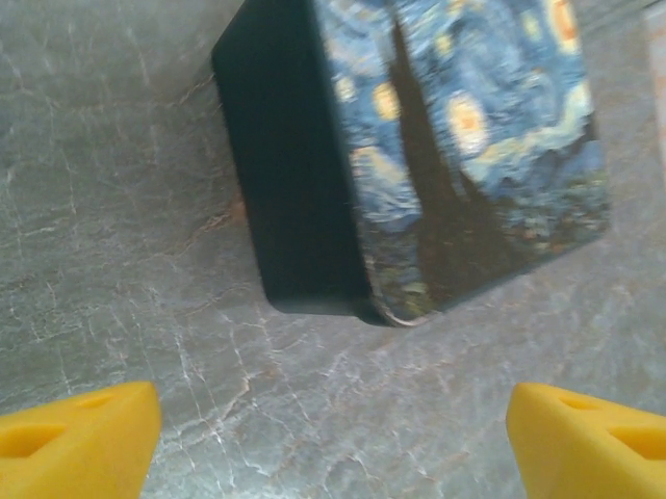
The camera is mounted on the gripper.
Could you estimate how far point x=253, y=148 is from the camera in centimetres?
about 15.7 centimeters
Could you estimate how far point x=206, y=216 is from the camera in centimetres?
about 16.6 centimeters
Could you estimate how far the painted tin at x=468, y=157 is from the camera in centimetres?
about 14.6 centimeters
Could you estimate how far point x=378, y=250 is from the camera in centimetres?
about 11.6 centimeters
